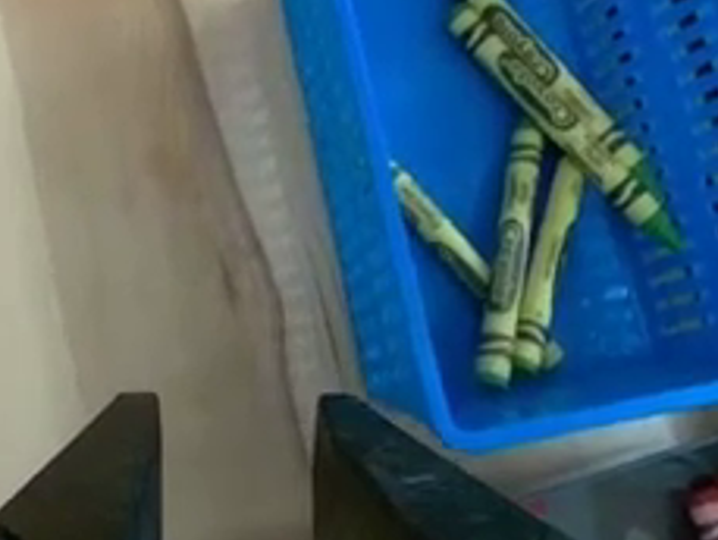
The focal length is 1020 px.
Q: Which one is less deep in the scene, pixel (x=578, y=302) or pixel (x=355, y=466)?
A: Pixel (x=355, y=466).
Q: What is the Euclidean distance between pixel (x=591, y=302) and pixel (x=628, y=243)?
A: ~2.0 cm.
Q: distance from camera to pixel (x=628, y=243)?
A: ~30.8 cm.
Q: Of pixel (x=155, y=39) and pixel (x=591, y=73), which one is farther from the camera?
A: Pixel (x=591, y=73).
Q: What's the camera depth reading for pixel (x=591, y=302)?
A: ~30.4 cm.
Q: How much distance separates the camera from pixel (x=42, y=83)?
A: ~26.1 cm.
